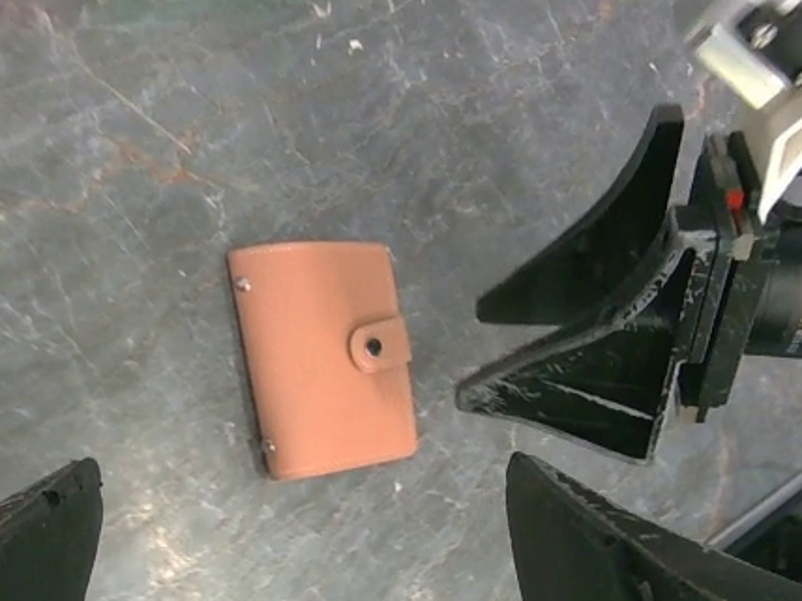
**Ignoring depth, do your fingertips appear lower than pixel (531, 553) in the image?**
no

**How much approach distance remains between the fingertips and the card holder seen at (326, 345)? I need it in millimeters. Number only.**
149

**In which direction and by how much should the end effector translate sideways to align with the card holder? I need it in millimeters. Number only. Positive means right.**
10

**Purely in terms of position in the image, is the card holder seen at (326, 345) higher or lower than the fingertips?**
higher

